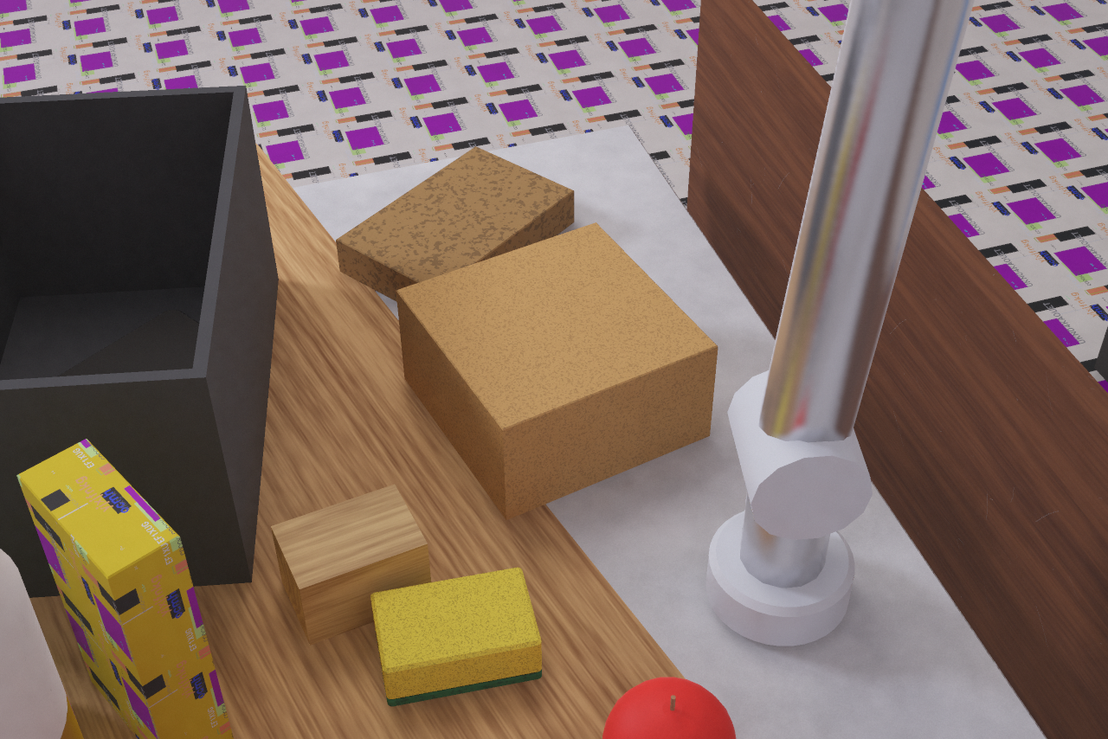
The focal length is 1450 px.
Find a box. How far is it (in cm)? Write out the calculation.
Position in the image: (556, 367)
Edges: (430, 414), (681, 309)
Apparent size = √((681 - 430)² + (414 - 309)²) = 272 px
True size ≈ 18.4 cm
Depth = focal length · true size / apparent size = 1450 · 18.4 / 272 = 98.1 cm
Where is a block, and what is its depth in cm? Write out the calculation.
Position in the image: (349, 560)
Edges: (333, 505), (372, 609)
Apparent size = √((372 - 333)² + (609 - 505)²) = 111 px
True size ≈ 6.6 cm
Depth = focal length · true size / apparent size = 1450 · 6.6 / 111 = 86.2 cm
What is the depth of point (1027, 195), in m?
2.628
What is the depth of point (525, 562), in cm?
90.2
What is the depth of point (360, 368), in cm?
103.8
